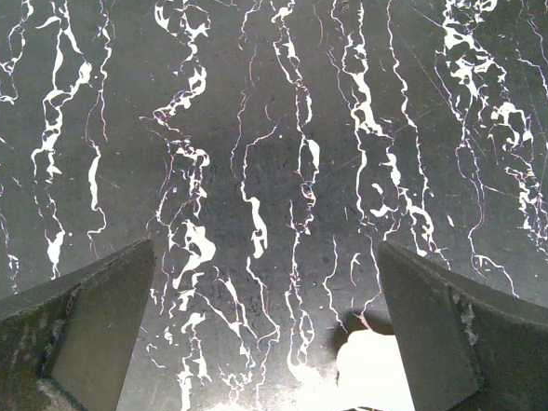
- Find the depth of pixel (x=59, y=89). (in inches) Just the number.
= 13.1
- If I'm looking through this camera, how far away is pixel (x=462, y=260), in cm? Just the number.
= 31.8
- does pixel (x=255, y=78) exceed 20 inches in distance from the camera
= nope
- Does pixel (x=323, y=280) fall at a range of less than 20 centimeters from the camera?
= nope
